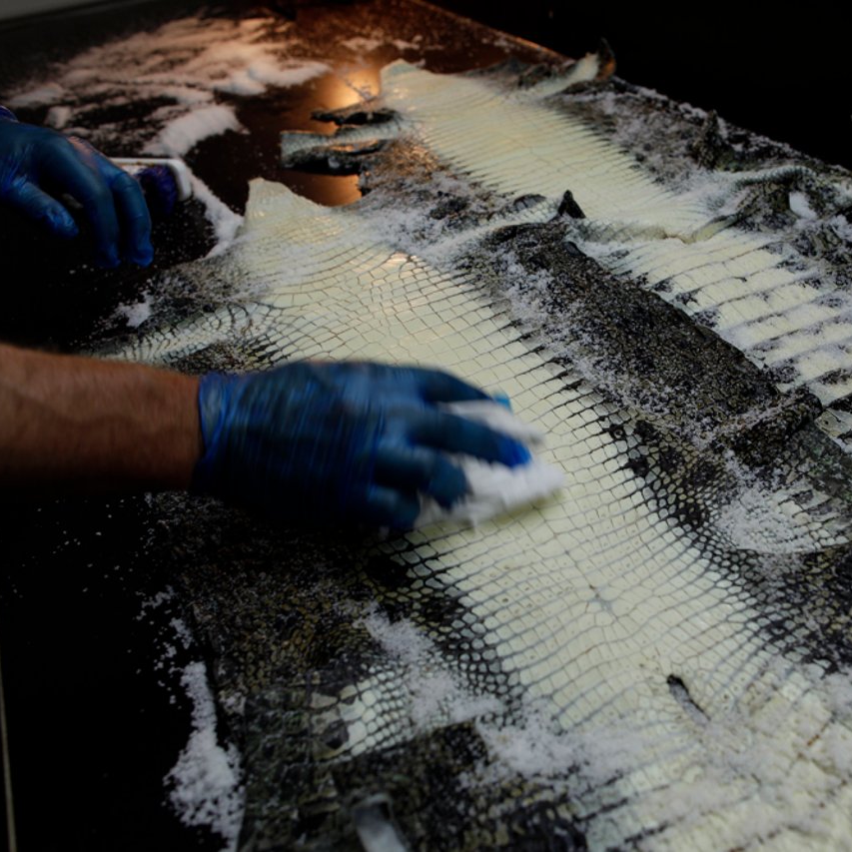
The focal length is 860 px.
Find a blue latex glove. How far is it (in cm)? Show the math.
Pixel: (340, 441)
Edges: (205, 438), (524, 446)
Size in pixels = sqrt((524 - 205)^2 + (446 - 438)^2) = 319 px
Actual size: about 18.0 cm
Depth = focal length * actual size / size in pixels = 860 * 18.0 / 319 = 48.5 cm
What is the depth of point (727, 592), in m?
0.51
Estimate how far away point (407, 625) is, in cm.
49.8
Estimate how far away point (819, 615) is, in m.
0.49
